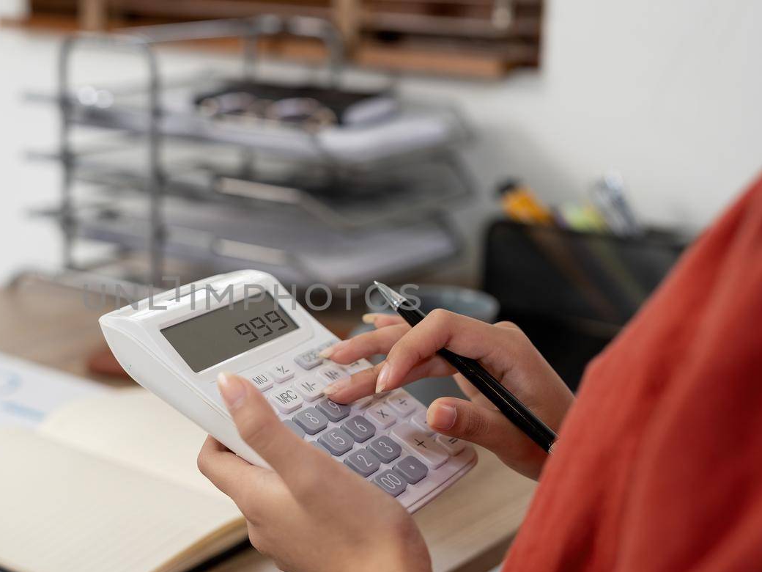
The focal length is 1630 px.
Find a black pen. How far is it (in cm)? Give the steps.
Location: (479, 378)
Edges: (374, 281), (552, 444)
Apparent size = √((552 − 374)² + (444 − 281)²) = 241 px
Physical size ≈ 11.2 cm
Depth = focal length × physical size / apparent size = 1630 × 11.2 / 241 = 75.8 cm
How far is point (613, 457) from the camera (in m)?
0.567
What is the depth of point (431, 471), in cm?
74.4
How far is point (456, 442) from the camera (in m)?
0.771
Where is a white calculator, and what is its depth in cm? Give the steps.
Location: (282, 373)
Edges: (124, 306), (465, 472)
Apparent size = √((465 − 124)² + (472 − 306)²) = 379 px
Physical size ≈ 17.4 cm
Depth = focal length × physical size / apparent size = 1630 × 17.4 / 379 = 74.8 cm
